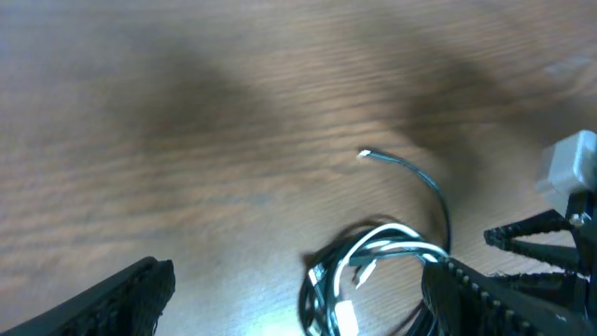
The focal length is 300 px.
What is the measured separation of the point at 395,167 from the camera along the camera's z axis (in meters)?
0.29

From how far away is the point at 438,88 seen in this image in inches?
12.83

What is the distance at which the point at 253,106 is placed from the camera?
27.3 centimetres

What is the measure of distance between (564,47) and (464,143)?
0.22m

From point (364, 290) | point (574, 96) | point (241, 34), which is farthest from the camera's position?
point (574, 96)

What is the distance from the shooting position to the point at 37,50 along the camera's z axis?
0.24m

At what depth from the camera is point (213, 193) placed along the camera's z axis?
0.25m

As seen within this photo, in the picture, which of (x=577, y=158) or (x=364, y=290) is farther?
(x=364, y=290)

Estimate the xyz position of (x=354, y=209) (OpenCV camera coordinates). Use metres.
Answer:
(0.049, 0.037, 0.276)

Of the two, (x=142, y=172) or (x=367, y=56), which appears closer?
(x=142, y=172)

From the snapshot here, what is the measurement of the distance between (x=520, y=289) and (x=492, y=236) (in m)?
0.07

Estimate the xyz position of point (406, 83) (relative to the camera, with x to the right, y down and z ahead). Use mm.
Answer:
(110, -89, 317)

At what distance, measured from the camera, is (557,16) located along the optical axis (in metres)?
0.39

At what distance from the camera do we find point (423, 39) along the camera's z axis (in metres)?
0.34

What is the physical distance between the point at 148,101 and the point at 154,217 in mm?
97

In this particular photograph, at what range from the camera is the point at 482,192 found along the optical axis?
312mm

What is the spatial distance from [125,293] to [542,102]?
44.9 centimetres

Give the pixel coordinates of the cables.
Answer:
(374, 252)
